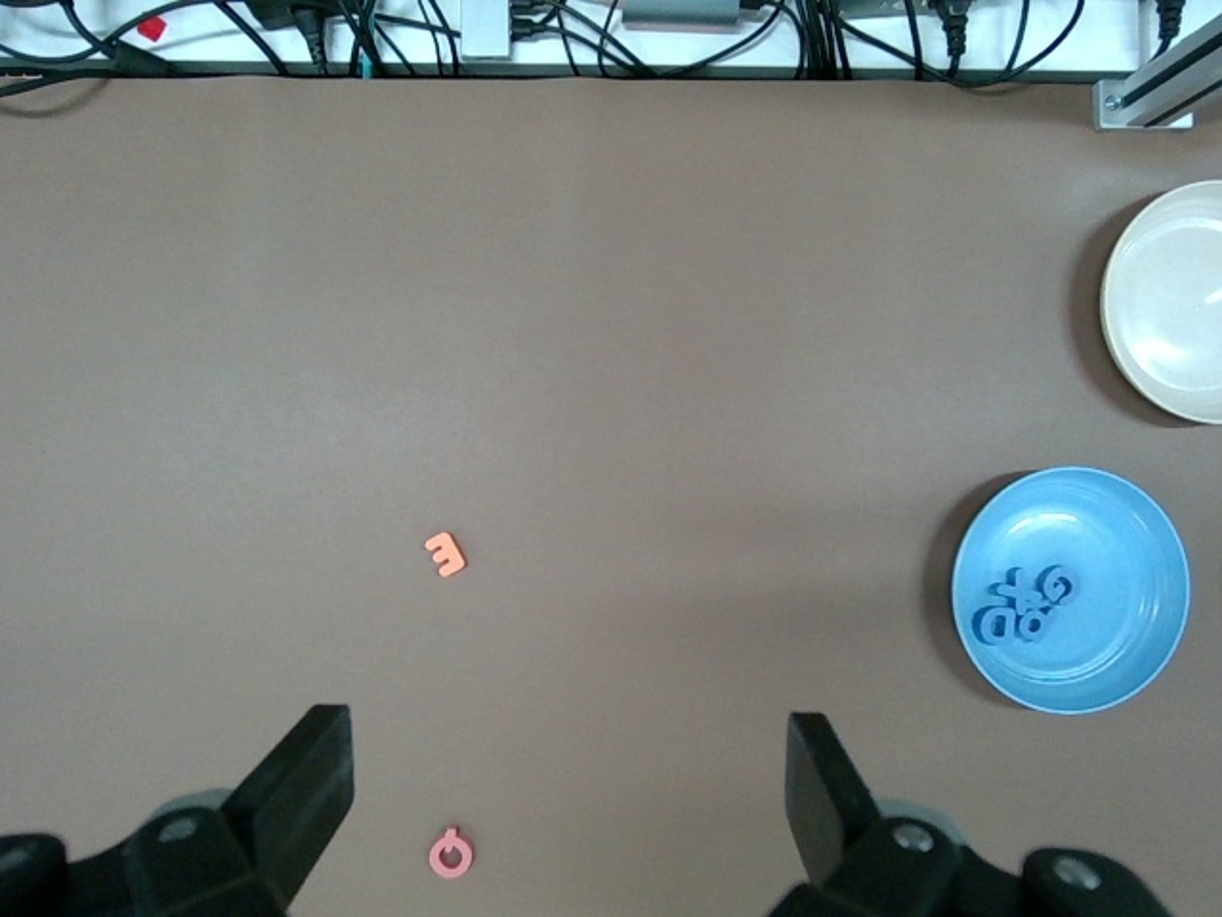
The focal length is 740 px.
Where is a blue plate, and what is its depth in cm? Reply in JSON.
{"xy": [1072, 564], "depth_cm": 61.0}
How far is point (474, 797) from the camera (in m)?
0.587
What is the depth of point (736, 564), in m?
0.601
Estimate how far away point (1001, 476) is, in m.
0.615
